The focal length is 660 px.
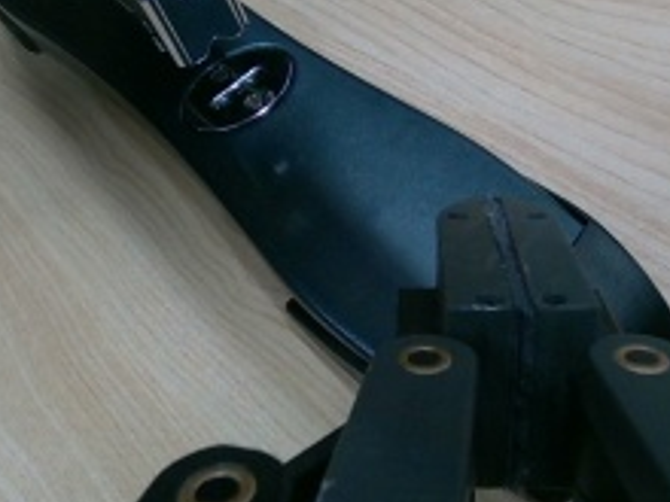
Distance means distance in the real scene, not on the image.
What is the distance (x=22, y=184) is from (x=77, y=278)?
0.126ft

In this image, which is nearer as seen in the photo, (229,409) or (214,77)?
(229,409)

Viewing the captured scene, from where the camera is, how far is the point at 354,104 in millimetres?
145

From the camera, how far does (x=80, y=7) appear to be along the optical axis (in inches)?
7.19

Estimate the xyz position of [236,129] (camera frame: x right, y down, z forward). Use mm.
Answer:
(-21, -27, 150)

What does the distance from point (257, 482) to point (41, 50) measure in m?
0.17

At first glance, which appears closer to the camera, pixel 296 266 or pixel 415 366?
pixel 415 366

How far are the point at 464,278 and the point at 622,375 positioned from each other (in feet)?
0.07

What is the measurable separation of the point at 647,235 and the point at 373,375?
3.34 inches

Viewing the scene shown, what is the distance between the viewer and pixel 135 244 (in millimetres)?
161

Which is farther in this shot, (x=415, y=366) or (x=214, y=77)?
(x=214, y=77)

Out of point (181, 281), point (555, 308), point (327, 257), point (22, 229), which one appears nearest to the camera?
point (555, 308)

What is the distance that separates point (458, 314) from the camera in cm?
7.0

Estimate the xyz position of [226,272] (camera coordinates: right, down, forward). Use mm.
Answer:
(-23, 4, 150)

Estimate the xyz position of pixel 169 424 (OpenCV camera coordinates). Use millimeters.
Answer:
(-31, 33, 135)

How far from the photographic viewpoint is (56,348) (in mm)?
152

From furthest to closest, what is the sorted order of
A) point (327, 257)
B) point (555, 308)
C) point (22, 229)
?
1. point (22, 229)
2. point (327, 257)
3. point (555, 308)

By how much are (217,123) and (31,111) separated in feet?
0.24

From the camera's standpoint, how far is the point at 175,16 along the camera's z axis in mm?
137

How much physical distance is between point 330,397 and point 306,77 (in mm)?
72

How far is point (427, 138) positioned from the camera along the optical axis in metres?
0.14

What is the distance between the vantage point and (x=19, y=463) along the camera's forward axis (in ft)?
0.46

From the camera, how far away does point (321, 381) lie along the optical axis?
13.0cm
